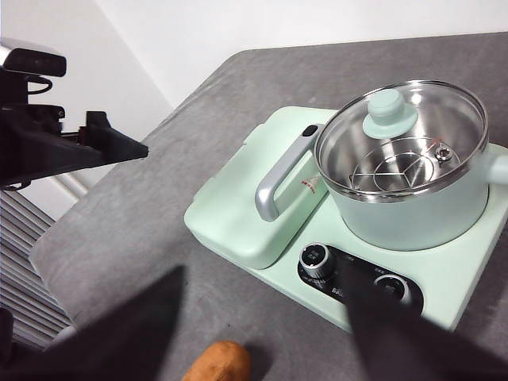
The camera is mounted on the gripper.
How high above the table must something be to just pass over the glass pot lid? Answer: 18.5 centimeters
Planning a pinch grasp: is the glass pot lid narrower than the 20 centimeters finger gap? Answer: yes
